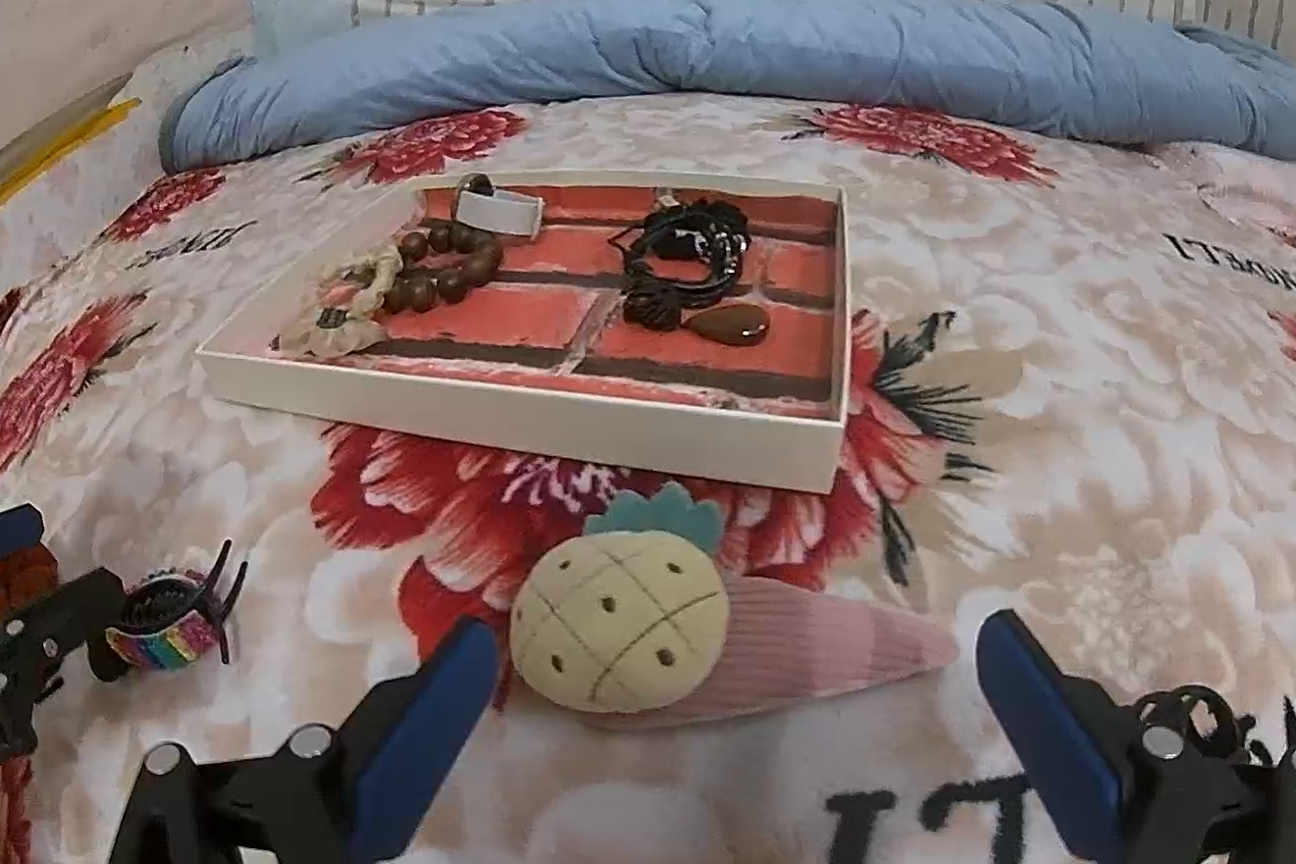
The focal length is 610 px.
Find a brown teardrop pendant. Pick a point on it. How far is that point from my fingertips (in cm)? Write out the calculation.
Where the fingertips would meet: at (738, 607), depth ≈ 12.9 cm
Brown teardrop pendant: at (740, 321), depth ≈ 28.5 cm
Ahead = object depth − fingertip depth = 28.5 − 12.9 = 15.6 cm
Right of the fingertips ≈ 0.2 cm
Down from the fingertips ≈ -9.4 cm
Straight-line distance = √(ahead² + right² + down²) = √(15.6² + 0.2² + (-9.4)²) = 18.2 cm
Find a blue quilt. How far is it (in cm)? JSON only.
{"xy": [1023, 65], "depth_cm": 61.6}
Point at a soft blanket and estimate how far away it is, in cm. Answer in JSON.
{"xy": [1143, 423], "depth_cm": 25.0}
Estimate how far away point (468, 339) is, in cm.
28.6
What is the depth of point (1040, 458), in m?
0.24
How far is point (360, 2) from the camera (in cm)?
84.9
